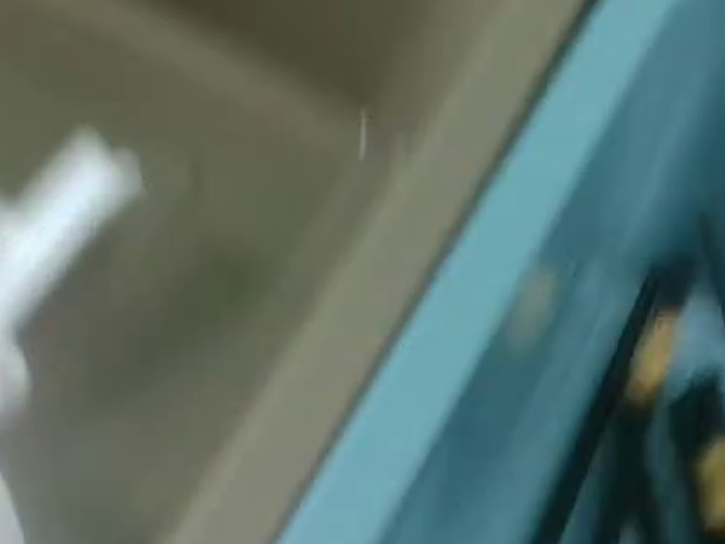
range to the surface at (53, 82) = 0.429 m
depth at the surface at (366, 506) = 0.269 m
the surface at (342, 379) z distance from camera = 0.277 m
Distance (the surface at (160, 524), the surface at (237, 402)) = 0.036 m
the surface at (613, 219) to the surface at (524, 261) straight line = 0.103 m
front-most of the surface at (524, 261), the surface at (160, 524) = the surface at (524, 261)
